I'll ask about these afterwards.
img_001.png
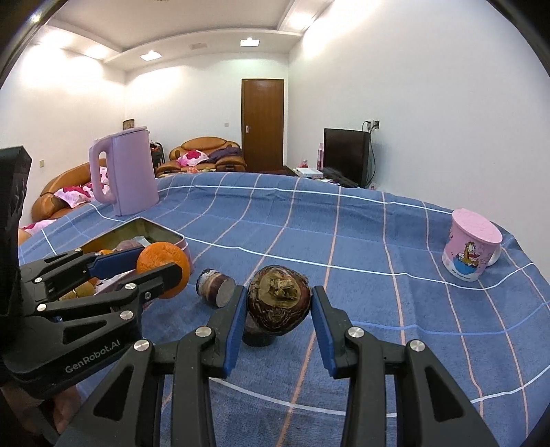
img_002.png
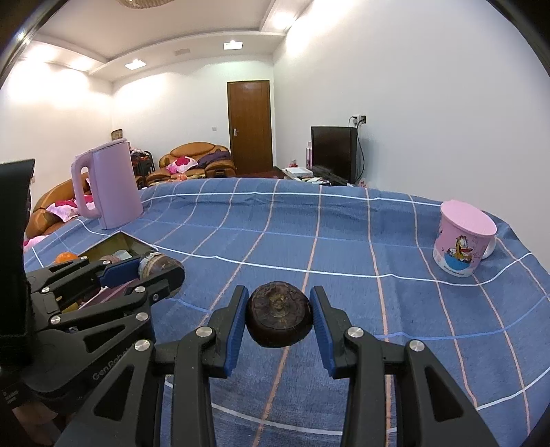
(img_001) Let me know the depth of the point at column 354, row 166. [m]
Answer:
Estimated at 1.56 m.
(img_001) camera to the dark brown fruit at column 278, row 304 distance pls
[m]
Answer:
0.11 m from the camera.
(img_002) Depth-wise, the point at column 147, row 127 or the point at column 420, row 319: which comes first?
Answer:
Going with the point at column 420, row 319.
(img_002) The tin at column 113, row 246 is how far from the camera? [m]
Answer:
Roughly 0.28 m.
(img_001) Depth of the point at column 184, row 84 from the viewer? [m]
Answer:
Close to 3.13 m.
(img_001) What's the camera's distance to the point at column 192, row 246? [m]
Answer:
Approximately 0.31 m.
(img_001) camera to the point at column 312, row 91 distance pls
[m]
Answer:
About 2.46 m.
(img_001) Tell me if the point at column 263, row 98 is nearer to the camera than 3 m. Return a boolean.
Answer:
false
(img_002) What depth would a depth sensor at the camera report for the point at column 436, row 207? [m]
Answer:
Approximately 0.31 m.
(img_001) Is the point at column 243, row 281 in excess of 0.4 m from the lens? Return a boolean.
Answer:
false
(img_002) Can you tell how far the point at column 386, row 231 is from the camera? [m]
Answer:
I'd say 0.32 m.
